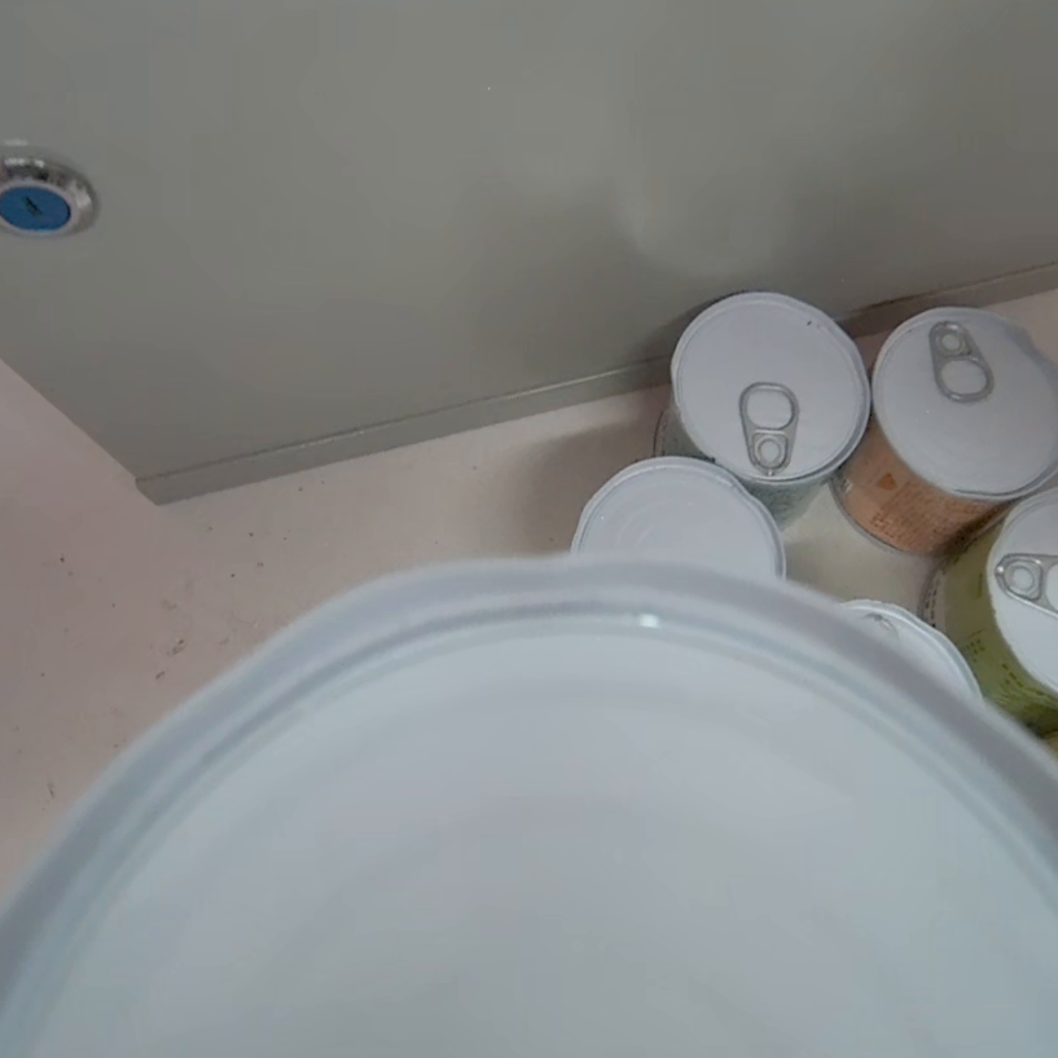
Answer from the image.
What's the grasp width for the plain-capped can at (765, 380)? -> 0.075m
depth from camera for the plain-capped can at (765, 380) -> 0.327m
